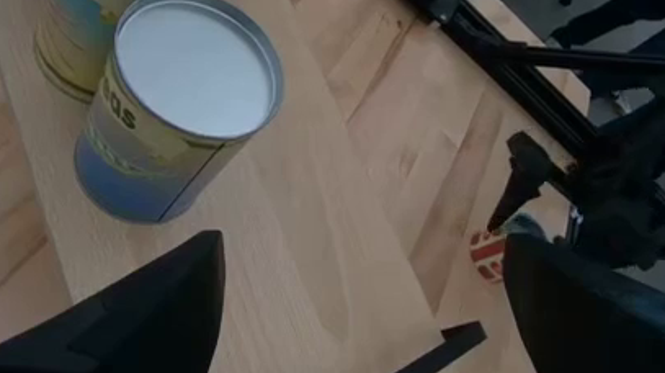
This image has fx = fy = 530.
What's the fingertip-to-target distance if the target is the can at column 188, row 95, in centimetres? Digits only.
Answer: 11.8
